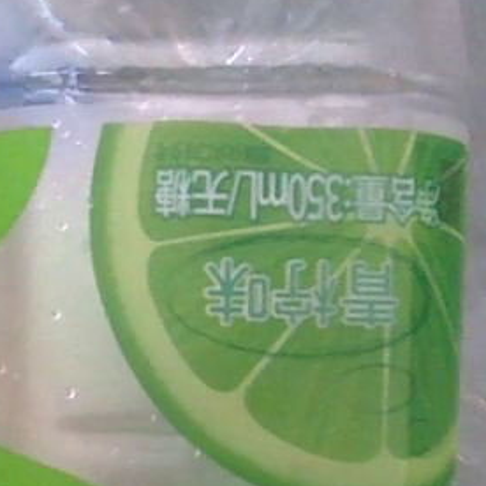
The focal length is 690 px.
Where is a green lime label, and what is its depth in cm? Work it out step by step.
Pixel: (279, 268)
Endpoints: (107, 310), (460, 323)
Span in pixels = sqrt((460 - 107)**2 + (323 - 310)**2) = 353 px
Actual span ~ 3.4 cm
Depth = focal length * actual span / span in pixels = 690 * 3.4 / 353 = 6.6 cm
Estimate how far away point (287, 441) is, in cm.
6.1
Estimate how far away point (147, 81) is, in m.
0.064
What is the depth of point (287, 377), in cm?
6.1
